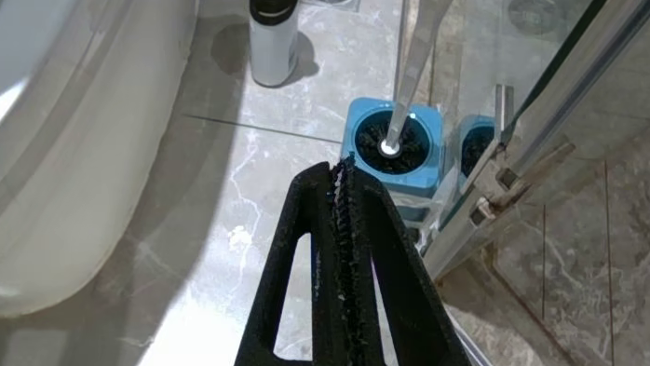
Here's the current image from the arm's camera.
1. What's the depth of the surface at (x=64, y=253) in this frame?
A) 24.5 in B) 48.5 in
A)
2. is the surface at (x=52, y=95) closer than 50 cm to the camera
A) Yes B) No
A)
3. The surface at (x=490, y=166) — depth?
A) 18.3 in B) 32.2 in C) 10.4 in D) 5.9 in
A)
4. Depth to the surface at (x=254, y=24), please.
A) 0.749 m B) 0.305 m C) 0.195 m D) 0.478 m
A)
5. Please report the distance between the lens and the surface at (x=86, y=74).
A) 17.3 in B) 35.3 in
A)
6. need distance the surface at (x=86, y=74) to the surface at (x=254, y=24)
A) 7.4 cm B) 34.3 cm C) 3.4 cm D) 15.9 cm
B)
